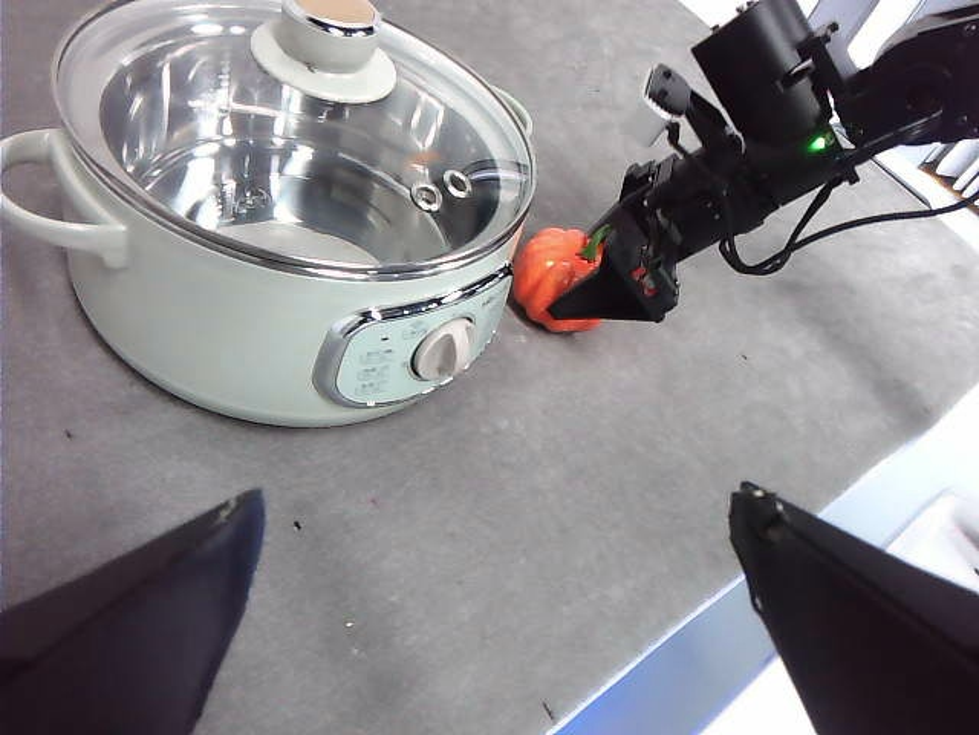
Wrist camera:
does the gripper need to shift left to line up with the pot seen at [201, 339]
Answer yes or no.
Yes.

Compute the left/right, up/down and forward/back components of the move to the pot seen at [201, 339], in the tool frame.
Left 14.5 cm, down 3.3 cm and forward 20.6 cm.

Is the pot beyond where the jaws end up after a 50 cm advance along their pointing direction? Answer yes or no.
No.

